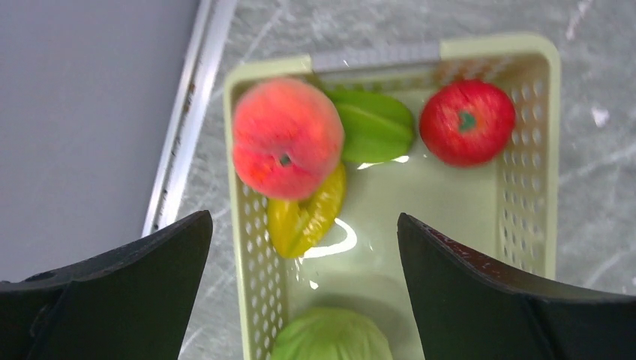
Prompt: can u tell if the red fruit at [466, 118] is left or right of gripper
Tell me briefly.
Response: That's right.

Prompt: Could you estimate how far the red fruit at [466, 118] is from the camera? Tell me briefly.
Response: It's roughly 21.1 cm from the lens.

